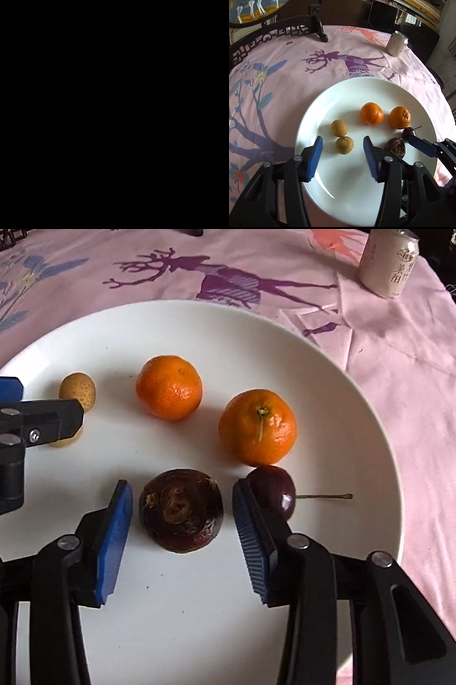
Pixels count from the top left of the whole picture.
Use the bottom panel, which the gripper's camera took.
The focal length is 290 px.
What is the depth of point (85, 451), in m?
0.164
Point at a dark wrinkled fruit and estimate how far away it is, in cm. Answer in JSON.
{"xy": [181, 510], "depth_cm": 11.7}
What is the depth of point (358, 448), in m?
0.139
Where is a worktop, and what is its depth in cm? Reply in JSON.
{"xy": [424, 399], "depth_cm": 17.9}
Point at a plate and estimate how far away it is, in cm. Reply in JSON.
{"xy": [367, 437], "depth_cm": 13.7}
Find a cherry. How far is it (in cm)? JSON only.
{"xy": [271, 489], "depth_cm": 12.4}
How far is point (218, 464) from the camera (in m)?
0.158
